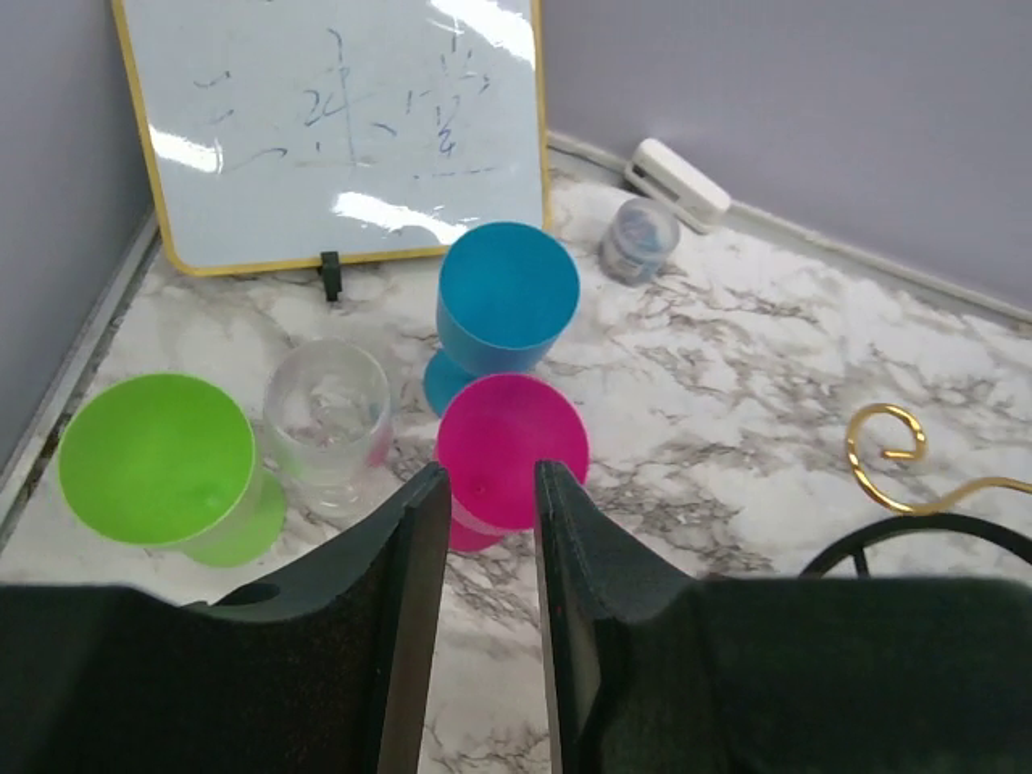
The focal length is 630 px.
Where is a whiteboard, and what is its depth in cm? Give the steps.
Location: (341, 113)
Opposite edges: (142, 149), (544, 149)
Apparent span = 544 - 142 = 402 px
Actual span ≈ 29.8 cm
Distance = focal length * actual span / apparent span = 630 * 29.8 / 402 = 46.7 cm
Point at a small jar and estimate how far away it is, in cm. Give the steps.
Location: (640, 234)
Opposite edges: (613, 276), (661, 208)
Apparent span = sqrt((661 - 613)^2 + (276 - 208)^2) = 83 px
Actual span ≈ 7.1 cm
Distance = focal length * actual span / apparent span = 630 * 7.1 / 83 = 53.9 cm
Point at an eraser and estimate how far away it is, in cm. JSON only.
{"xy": [678, 181], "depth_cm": 59.6}
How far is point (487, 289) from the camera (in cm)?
41.6
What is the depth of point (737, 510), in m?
0.533
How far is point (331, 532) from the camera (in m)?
0.451
